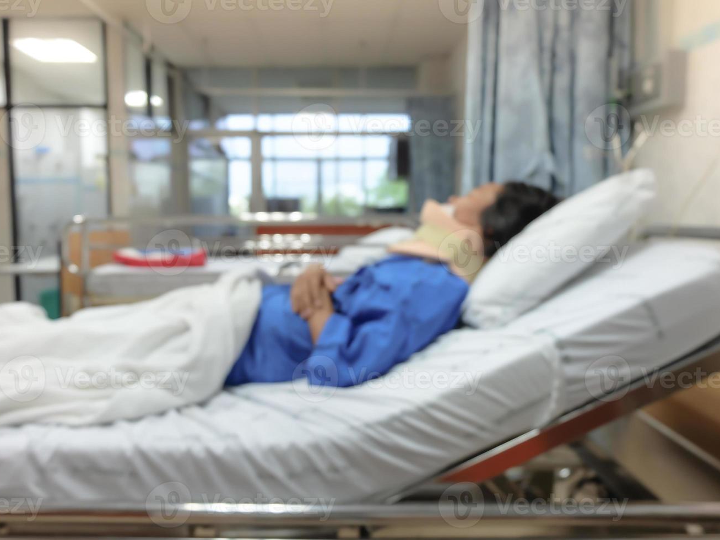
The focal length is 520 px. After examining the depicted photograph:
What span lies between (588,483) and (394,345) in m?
0.76

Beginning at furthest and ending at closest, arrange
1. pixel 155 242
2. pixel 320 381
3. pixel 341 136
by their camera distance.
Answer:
pixel 341 136
pixel 155 242
pixel 320 381

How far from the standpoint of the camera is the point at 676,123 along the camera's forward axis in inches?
73.1

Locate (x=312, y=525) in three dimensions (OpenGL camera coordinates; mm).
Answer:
(-79, -423, -858)

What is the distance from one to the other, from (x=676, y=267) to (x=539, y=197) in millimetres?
574

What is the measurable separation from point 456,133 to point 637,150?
5.06ft

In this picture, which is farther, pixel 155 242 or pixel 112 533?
pixel 155 242

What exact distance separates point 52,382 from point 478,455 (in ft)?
2.71

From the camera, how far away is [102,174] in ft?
11.6

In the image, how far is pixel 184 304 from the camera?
1301 millimetres

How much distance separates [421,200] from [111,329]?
3.13m

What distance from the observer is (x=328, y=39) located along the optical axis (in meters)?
2.14

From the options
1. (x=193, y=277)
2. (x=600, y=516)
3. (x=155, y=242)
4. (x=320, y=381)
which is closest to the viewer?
(x=600, y=516)

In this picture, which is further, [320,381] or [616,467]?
[616,467]

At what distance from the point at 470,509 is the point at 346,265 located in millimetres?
1598

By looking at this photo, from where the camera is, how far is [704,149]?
5.58 ft

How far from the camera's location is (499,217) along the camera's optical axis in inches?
62.7

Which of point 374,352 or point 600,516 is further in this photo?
point 374,352

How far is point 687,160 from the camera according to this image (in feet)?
5.90

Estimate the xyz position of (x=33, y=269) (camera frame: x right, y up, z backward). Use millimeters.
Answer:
(-1531, 4, -2415)

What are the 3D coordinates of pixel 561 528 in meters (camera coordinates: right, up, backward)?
(0.37, -0.47, -0.95)

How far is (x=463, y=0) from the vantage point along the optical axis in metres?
2.09

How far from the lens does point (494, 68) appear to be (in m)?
2.20
